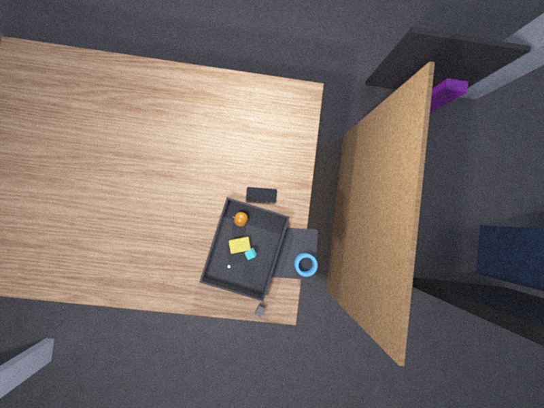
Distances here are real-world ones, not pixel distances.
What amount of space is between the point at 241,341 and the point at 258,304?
1018 mm

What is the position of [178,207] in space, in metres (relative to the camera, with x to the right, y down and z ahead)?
(-0.439, 0.018, 1.480)

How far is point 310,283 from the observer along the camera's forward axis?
2.384m

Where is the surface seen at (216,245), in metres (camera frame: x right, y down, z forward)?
(-0.260, 0.197, 1.483)

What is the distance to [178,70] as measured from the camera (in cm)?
150.1

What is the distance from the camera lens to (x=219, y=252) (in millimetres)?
1483

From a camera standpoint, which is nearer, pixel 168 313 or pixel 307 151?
pixel 307 151

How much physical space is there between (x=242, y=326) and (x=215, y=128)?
1.517 meters

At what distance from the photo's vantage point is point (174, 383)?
2.296 metres

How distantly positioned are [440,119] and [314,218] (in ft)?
4.189

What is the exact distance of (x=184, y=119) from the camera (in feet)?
4.906

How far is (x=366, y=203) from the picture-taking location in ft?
5.769

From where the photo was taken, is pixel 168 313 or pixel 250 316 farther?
pixel 168 313

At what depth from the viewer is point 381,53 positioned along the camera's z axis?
2.479m

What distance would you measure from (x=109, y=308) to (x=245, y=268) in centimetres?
139.1

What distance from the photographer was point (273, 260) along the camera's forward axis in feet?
4.816

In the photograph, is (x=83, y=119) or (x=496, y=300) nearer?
(x=83, y=119)
